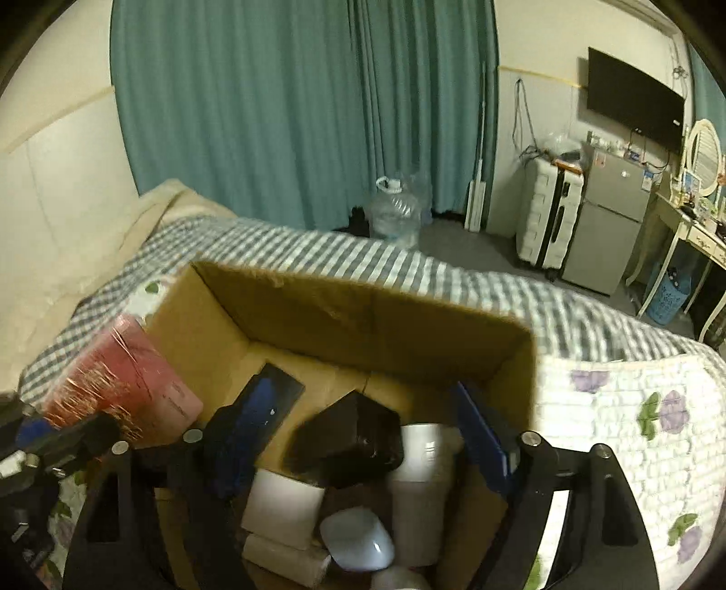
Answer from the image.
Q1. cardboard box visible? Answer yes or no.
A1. Yes

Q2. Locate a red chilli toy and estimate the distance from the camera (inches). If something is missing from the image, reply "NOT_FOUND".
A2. NOT_FOUND

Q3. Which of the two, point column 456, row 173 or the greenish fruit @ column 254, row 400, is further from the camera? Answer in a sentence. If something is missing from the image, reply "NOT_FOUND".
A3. NOT_FOUND

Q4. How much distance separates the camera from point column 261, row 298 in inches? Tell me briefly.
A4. 6.9 in from the camera.

